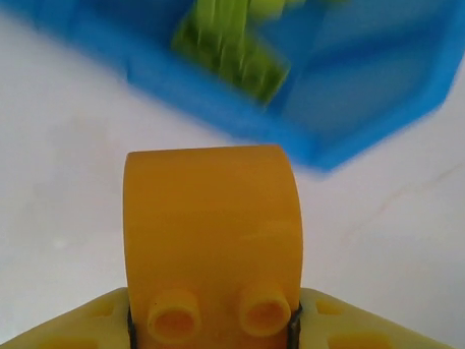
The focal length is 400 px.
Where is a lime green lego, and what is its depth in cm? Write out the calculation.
Location: (237, 58)
Edge pixels: (181, 24), (280, 85)
Size in the image = √((280 − 181)² + (85 − 24)²) = 116 px
True size ≈ 6.5 cm
Distance from the camera = focal length × true size / size in the image = 400 × 6.5 / 116 = 22.4 cm
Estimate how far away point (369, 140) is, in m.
0.18
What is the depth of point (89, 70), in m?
0.22
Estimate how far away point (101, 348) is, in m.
0.07
